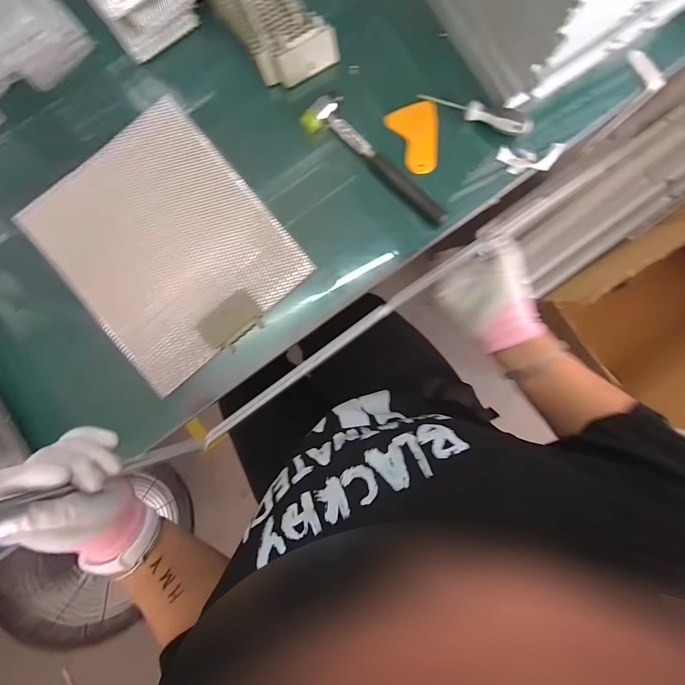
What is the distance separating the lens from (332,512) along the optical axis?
0.280m

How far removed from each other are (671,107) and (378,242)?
0.724 m

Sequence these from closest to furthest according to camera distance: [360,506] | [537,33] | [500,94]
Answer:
[360,506] < [537,33] < [500,94]

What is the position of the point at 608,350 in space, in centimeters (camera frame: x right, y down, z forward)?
(59.4, 1.8, 74.9)

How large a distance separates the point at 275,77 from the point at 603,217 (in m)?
0.624

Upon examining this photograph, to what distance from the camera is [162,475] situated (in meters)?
1.028

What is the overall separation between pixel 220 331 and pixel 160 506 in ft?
2.691

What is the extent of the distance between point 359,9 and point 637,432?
78.9 centimetres

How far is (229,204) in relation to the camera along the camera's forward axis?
1.550 ft

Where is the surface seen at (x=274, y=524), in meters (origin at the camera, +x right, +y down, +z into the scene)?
(-0.059, 0.157, 0.289)

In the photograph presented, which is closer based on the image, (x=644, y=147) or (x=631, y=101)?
(x=631, y=101)

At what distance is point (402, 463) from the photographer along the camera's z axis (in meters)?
0.300

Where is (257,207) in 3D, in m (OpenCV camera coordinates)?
(-0.118, -0.187, 0.467)

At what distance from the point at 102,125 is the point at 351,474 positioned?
0.730 meters

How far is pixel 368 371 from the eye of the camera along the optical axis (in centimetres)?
59.2

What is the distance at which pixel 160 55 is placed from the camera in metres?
0.519

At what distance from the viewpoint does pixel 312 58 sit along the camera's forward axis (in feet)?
1.551

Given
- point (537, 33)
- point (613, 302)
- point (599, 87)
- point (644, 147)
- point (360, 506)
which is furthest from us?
point (613, 302)

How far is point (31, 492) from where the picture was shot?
0.833ft

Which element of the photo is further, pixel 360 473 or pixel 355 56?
pixel 355 56

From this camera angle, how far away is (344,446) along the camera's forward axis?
0.324 m

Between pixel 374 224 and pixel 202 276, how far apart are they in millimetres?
785

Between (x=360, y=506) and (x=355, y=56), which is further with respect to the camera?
(x=355, y=56)
